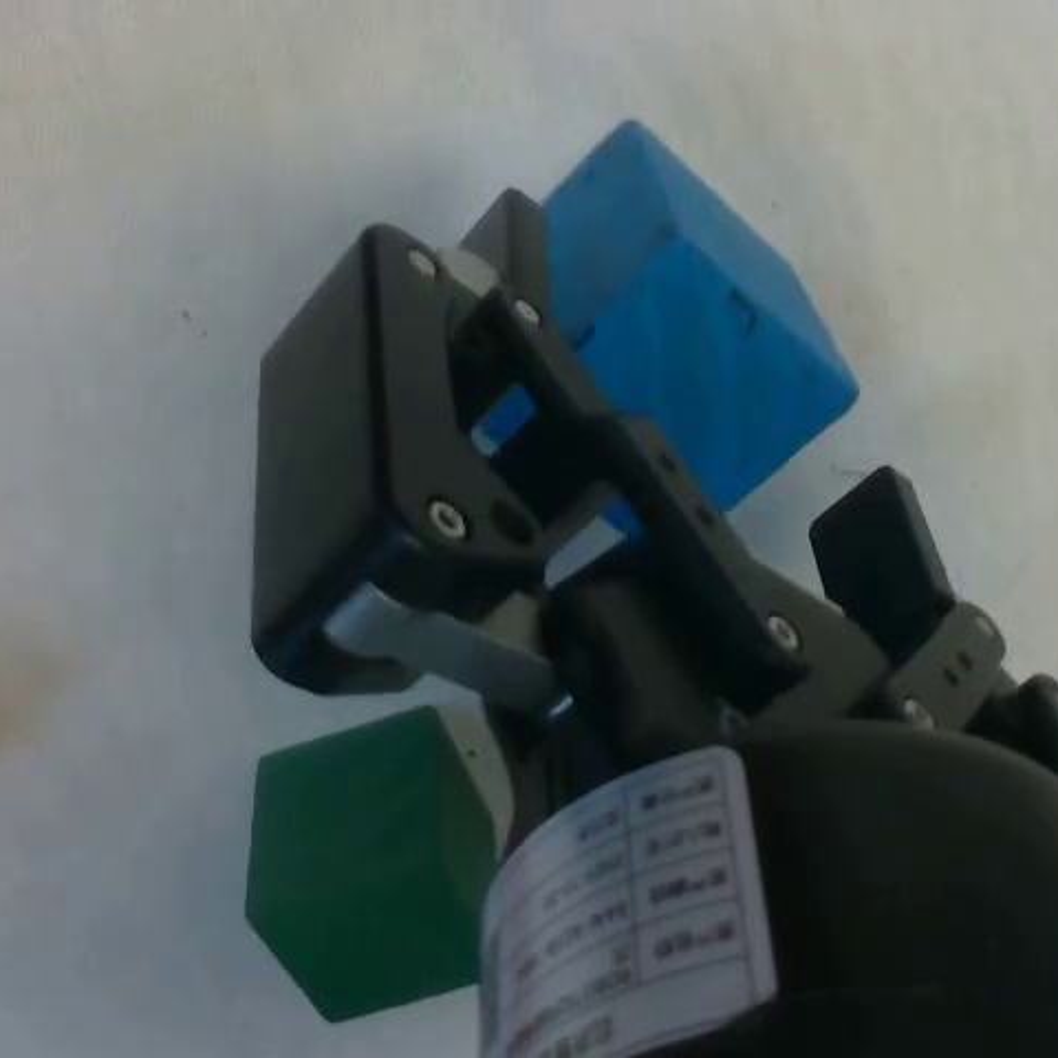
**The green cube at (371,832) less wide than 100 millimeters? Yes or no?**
yes

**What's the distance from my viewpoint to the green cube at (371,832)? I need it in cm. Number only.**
31.6

